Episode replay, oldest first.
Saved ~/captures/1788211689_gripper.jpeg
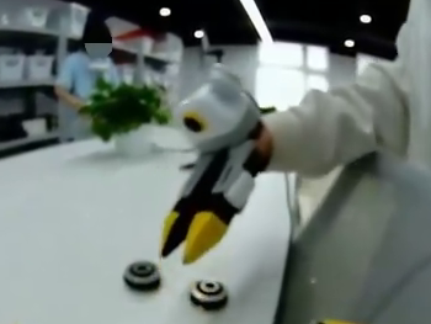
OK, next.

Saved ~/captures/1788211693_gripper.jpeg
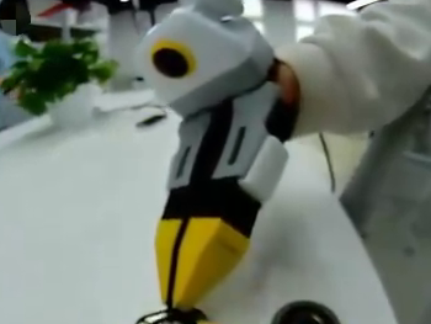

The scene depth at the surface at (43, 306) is 132 mm.
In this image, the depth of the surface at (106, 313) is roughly 135 mm.
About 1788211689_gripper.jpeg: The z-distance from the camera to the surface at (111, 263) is 306 mm.
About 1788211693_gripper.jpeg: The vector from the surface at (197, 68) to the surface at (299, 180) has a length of 227 mm.
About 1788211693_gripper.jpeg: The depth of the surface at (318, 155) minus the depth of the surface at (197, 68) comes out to 273 mm.
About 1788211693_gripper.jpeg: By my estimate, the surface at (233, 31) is 143 mm from the camera.
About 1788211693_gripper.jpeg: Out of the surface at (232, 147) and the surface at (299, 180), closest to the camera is the surface at (232, 147).
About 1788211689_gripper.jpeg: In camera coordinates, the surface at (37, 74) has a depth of 1914 mm.
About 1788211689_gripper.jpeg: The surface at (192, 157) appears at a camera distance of 1026 mm.
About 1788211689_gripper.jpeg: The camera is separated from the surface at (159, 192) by 596 mm.
